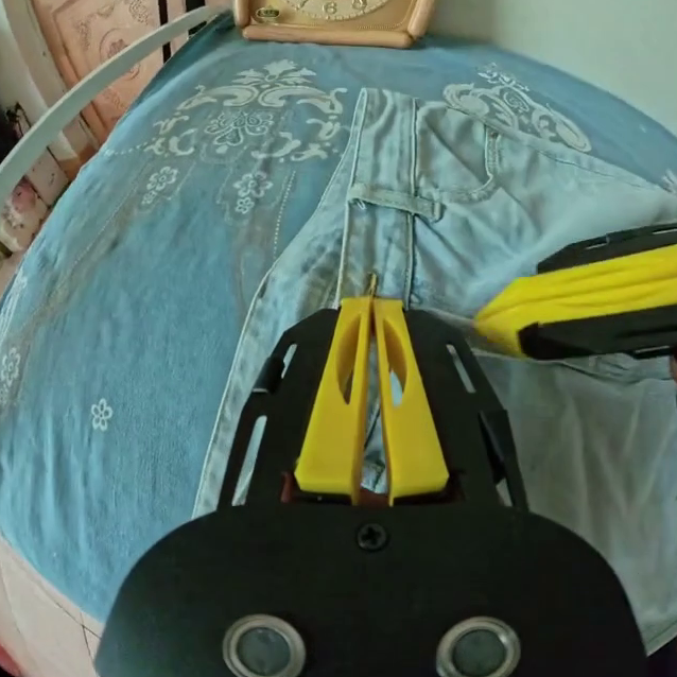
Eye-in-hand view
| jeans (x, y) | <452, 217> |
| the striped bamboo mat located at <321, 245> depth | can't see any striped bamboo mat |
